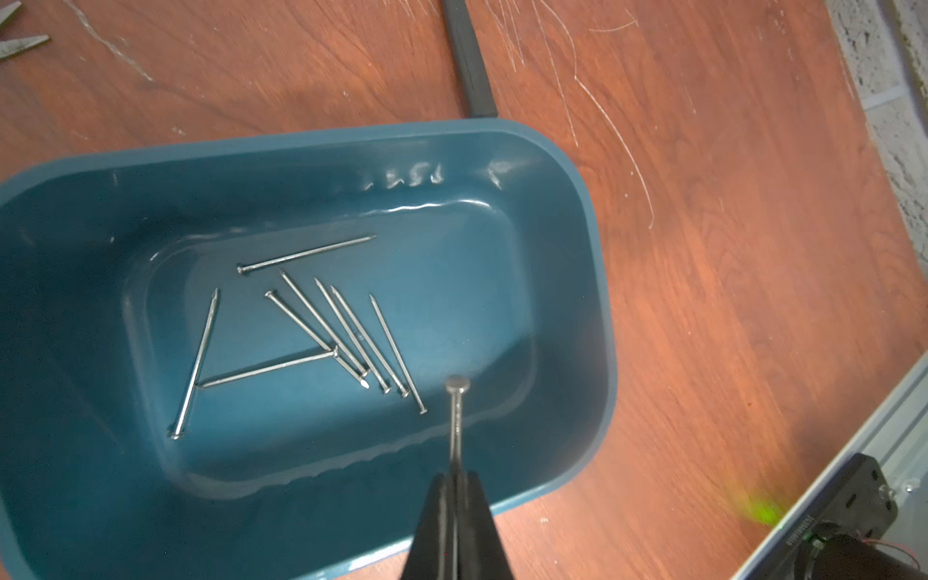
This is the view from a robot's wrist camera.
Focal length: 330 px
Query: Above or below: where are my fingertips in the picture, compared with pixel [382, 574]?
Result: above
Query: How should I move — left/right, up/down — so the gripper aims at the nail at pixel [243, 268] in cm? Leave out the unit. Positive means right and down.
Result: [-10.5, -2.6]
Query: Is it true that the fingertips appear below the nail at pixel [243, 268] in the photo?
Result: yes
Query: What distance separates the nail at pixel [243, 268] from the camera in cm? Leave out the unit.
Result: 15.9
